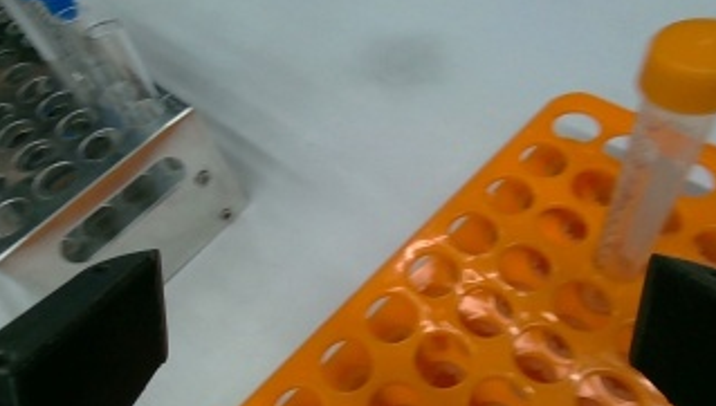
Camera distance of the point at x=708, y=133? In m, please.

About 0.116 metres.

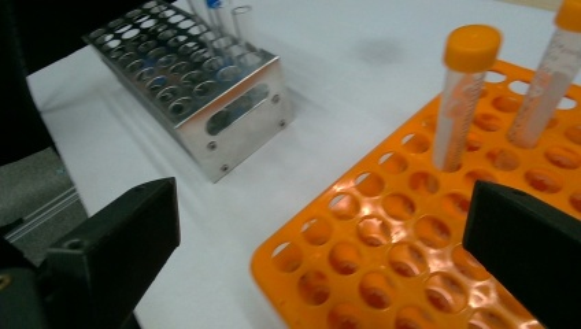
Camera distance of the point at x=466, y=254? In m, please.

About 0.152 metres.

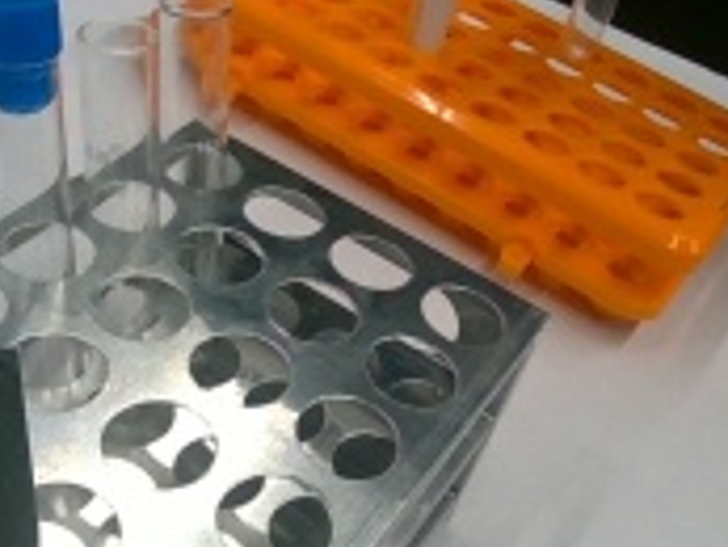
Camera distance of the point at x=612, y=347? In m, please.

About 0.321 metres.

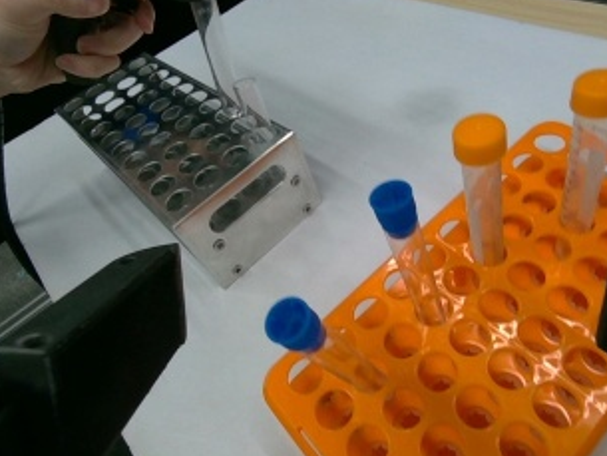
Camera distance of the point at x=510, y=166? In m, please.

About 0.252 metres.

